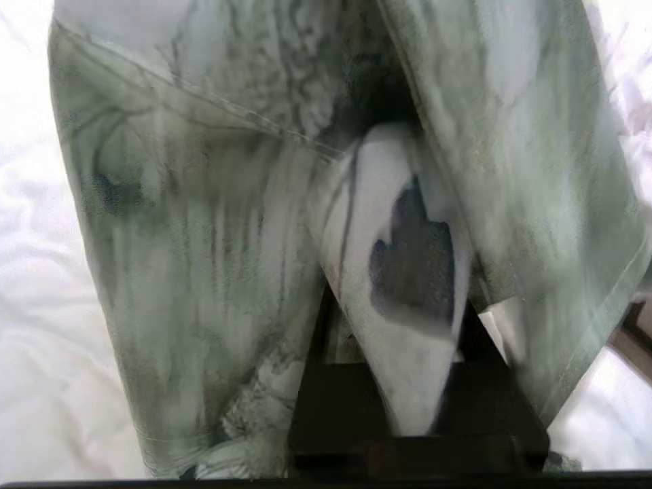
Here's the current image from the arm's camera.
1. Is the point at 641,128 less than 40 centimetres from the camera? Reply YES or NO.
NO
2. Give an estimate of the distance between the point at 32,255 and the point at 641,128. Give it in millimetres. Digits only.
1075
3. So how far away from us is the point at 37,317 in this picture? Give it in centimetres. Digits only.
39.7
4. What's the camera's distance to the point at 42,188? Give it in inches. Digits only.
18.7
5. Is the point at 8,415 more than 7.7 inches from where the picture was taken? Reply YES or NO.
YES
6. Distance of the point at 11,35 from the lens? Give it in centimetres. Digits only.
61.2
